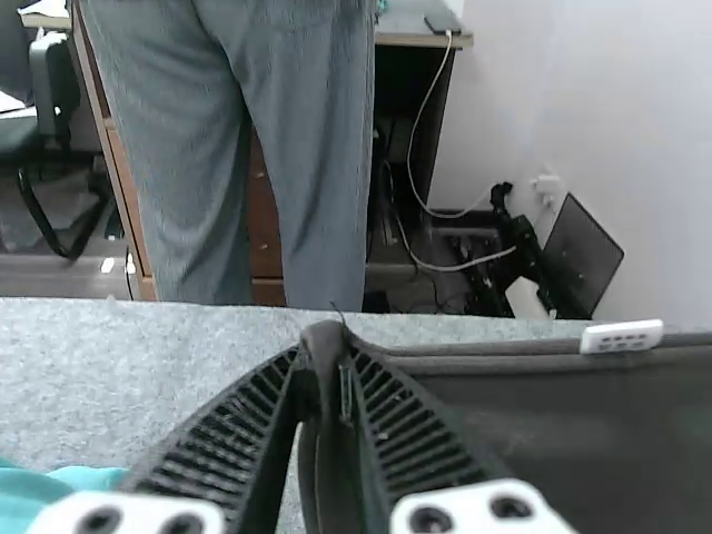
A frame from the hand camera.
need distance point (432, 196) to point (413, 251)
a) 0.37 meters
b) 0.18 meters
c) 0.26 meters
c)
Please report the distance between the lens and point (251, 386).
a) 0.30 meters
b) 0.10 meters
c) 0.15 meters
d) 0.21 meters
b)
Which one is less deep in the scene, point (408, 287) or point (432, 196)?
a) point (408, 287)
b) point (432, 196)
a)
camera distance: point (413, 251) less than point (121, 336)?
a) No
b) Yes
a)
At what distance from the camera does point (45, 196) appear?
a) 1.63 meters
b) 7.12 meters
c) 3.41 meters
d) 14.85 meters
a)
Camera distance of point (441, 207)?
a) 1.85 meters
b) 0.97 meters
a)
